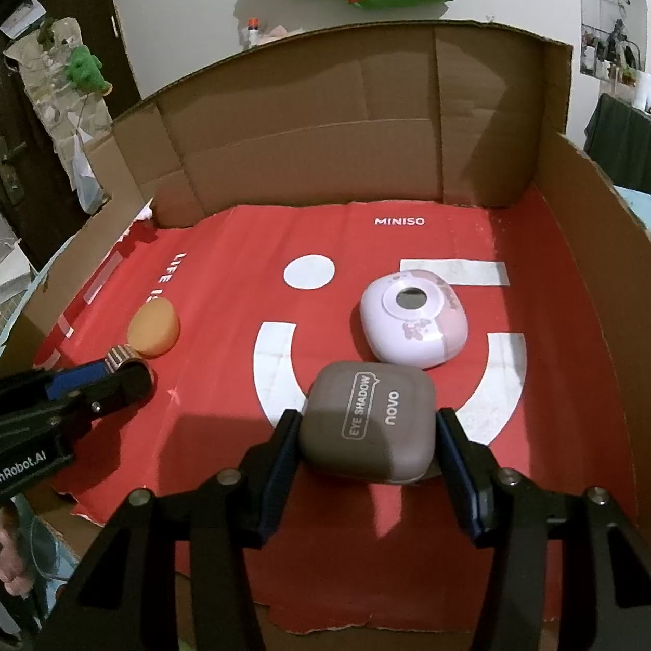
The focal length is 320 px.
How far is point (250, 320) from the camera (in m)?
0.173
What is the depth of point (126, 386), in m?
0.127
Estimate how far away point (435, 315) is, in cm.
13.0
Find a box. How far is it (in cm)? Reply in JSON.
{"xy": [454, 112], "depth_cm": 16.1}
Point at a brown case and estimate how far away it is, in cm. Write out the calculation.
Location: (367, 426)
Edges: (304, 414), (434, 429)
Apparent span = √((434 - 304)² + (429 - 414)²) = 131 px
True span ≈ 4.6 cm
Distance from the camera = focal length × true span / apparent span = 320 × 4.6 / 131 = 11.2 cm
